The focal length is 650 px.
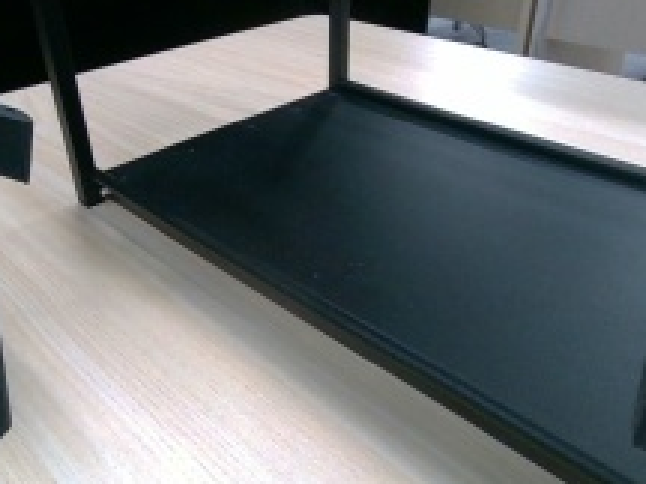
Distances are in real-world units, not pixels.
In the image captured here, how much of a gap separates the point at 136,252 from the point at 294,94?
26.5 centimetres

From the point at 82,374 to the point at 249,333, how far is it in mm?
78

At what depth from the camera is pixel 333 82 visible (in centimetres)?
54.2

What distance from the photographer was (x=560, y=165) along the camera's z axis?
1.393 ft

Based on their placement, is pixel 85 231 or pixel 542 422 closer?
pixel 542 422

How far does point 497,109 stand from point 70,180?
328mm

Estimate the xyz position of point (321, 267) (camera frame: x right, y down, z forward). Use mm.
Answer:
(-2, 13, 331)

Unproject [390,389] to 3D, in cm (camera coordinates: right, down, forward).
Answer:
(2.7, 6.2, 27.4)

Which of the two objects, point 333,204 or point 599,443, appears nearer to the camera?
point 599,443

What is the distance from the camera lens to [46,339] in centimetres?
29.4

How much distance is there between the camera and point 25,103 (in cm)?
55.5

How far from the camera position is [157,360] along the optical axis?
0.286 meters

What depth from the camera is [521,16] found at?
68.63 inches

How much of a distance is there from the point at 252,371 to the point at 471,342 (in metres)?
0.095

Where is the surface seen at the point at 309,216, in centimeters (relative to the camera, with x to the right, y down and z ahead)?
(-0.9, -1.4, 37.3)

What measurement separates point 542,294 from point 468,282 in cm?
3.4

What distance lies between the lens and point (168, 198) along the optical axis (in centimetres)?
38.4

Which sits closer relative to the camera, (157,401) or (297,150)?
(157,401)

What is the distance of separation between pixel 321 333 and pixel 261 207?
10.4cm

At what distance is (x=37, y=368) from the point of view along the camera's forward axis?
10.92 inches

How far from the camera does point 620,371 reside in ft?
0.900
